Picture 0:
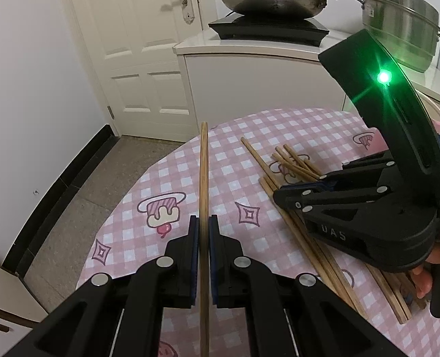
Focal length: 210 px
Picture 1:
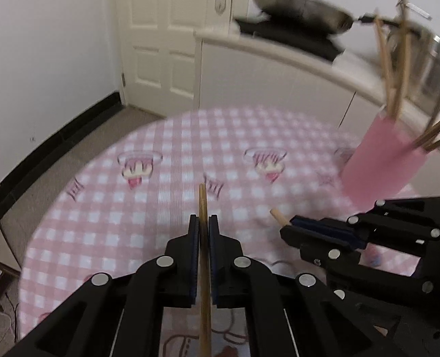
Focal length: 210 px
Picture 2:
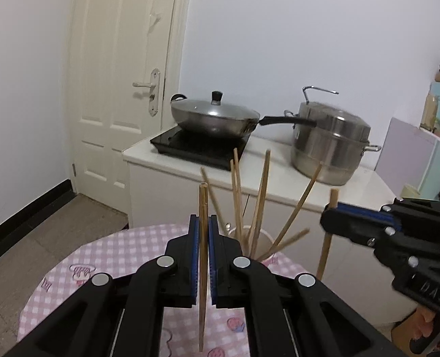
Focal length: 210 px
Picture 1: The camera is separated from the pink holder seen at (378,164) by 17.3 centimetres.
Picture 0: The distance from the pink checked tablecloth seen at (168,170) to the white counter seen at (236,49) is 31.3 centimetres.
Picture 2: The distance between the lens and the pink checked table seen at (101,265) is 32.6 centimetres.
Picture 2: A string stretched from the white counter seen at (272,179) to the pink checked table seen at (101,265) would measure 50.5 centimetres.
